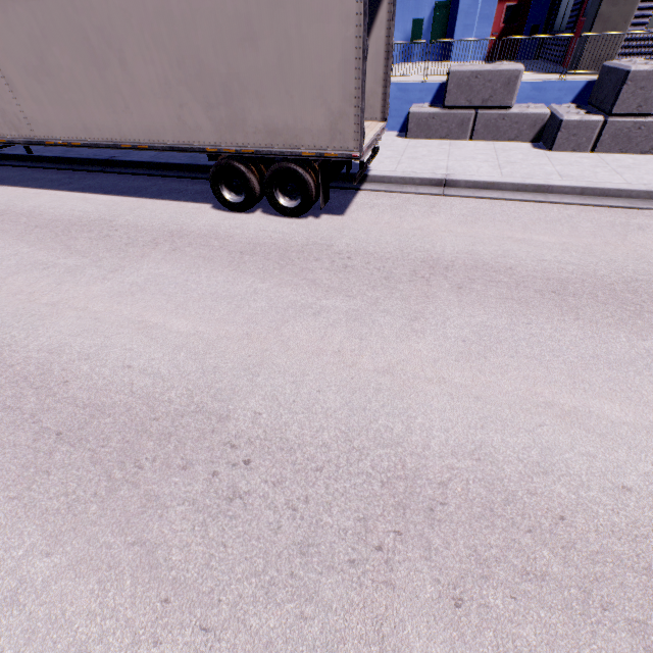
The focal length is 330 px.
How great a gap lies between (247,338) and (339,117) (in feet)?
13.2

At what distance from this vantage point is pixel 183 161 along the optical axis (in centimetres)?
955

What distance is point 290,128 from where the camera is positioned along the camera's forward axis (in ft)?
18.9

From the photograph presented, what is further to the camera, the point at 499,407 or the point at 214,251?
the point at 214,251

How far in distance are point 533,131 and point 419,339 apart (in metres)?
9.53

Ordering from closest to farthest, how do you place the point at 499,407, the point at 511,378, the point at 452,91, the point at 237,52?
the point at 499,407 < the point at 511,378 < the point at 237,52 < the point at 452,91

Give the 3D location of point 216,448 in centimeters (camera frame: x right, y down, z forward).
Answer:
(-103, 114, 306)

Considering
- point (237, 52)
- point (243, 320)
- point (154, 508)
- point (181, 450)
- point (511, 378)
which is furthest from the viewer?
point (237, 52)

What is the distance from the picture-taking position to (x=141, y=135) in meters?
6.70

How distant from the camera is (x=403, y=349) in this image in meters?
3.93

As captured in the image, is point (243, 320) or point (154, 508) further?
point (243, 320)

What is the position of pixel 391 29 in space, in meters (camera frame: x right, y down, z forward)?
(1.30, -5.95, 6.53)

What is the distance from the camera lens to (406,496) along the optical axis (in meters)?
2.68

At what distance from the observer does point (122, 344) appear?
4.18m

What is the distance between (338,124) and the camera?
18.1 feet

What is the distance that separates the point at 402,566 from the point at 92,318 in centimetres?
482

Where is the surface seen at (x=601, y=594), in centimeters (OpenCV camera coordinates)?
(183, 178, 217)

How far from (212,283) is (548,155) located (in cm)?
940

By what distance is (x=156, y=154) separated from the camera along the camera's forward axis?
10391 millimetres

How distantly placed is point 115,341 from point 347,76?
203 inches

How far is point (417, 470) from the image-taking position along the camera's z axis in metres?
2.83

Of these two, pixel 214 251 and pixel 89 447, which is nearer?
pixel 89 447

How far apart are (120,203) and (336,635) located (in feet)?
30.3
